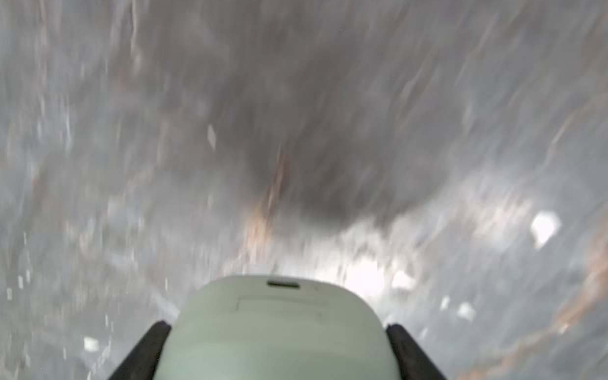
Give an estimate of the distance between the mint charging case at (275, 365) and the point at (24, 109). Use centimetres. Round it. Just about 14 cm.
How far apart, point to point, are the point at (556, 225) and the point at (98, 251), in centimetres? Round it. I'd say 18 cm.
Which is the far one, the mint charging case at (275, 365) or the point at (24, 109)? The point at (24, 109) is further away.
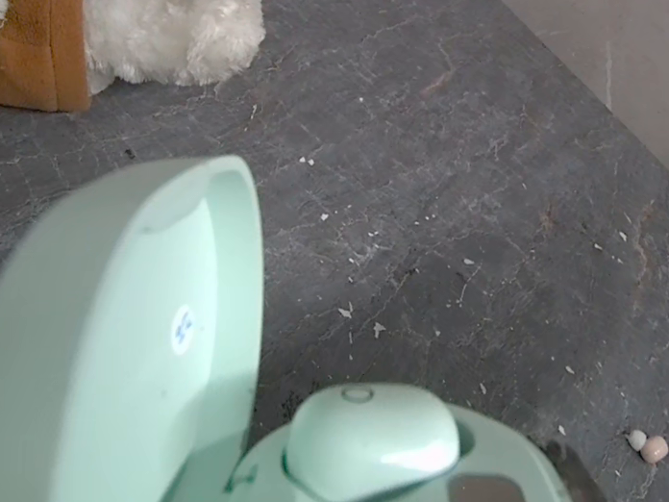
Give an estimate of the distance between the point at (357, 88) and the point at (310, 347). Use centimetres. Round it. Just about 27 cm.
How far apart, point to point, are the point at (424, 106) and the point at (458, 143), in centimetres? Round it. I'd say 5 cm.
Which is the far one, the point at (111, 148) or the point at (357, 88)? The point at (357, 88) is further away.
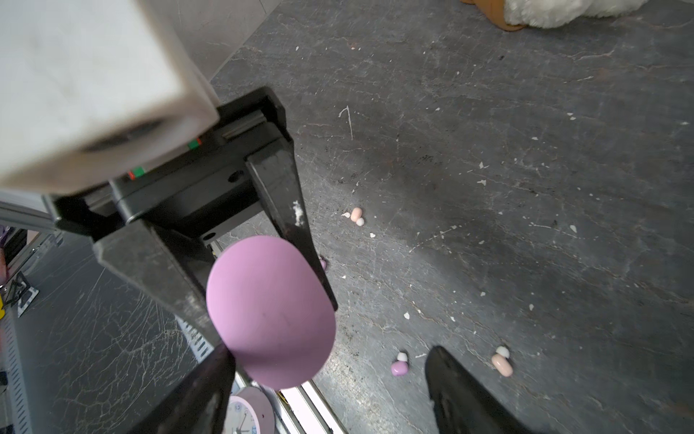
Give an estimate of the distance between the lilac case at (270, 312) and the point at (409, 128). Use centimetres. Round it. Just about 38 cm.
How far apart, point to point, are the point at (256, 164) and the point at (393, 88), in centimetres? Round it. I'd say 40 cm.
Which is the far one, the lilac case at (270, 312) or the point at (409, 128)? The point at (409, 128) is further away.
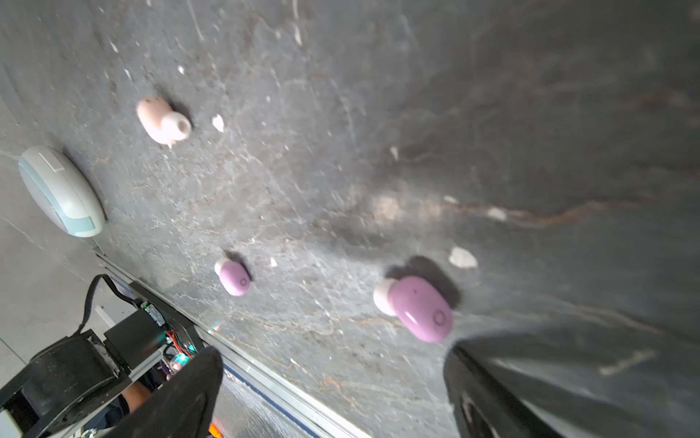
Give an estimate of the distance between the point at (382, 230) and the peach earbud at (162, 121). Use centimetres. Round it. Just about 12 cm.
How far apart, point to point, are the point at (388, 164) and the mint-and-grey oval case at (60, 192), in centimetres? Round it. I'd say 38 cm.
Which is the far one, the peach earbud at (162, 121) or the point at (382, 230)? The peach earbud at (162, 121) is further away.
